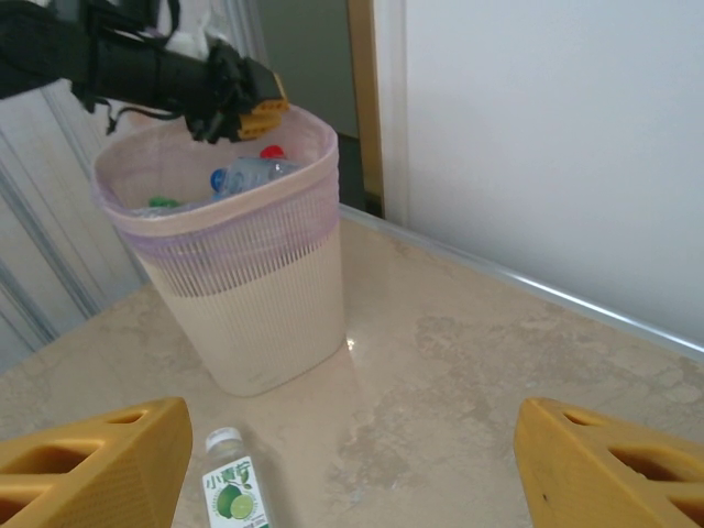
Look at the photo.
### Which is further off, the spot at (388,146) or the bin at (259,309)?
The spot at (388,146), I'd say.

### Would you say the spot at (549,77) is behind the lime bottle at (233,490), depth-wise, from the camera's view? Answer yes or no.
yes

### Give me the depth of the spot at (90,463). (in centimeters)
6.5 centimeters from the camera.

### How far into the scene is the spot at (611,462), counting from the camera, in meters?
Somewhere near 0.065 meters.

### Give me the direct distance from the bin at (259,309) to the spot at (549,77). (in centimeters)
About 48.8 centimeters, straight-line.

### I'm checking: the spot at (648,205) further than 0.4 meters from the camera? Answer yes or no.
yes

